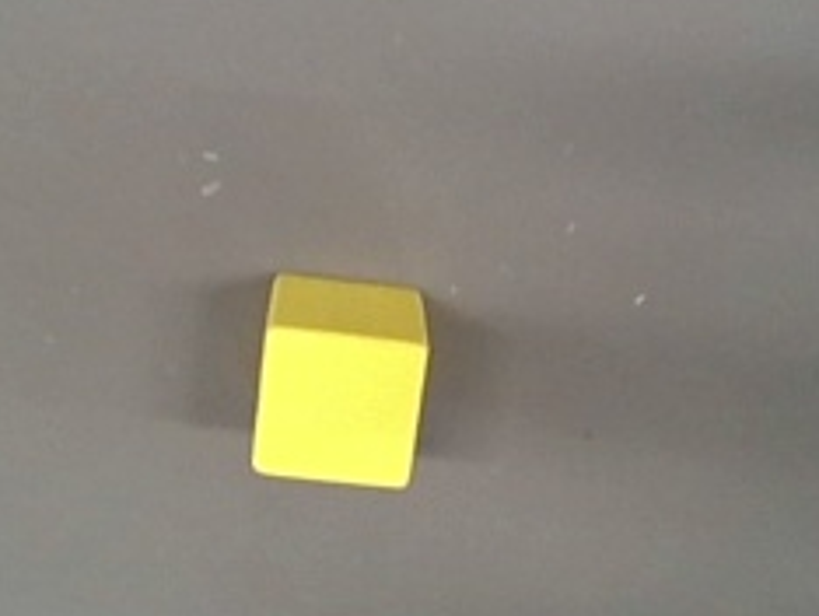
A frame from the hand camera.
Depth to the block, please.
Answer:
41.2 centimeters.
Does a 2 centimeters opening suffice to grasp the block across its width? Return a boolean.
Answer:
False
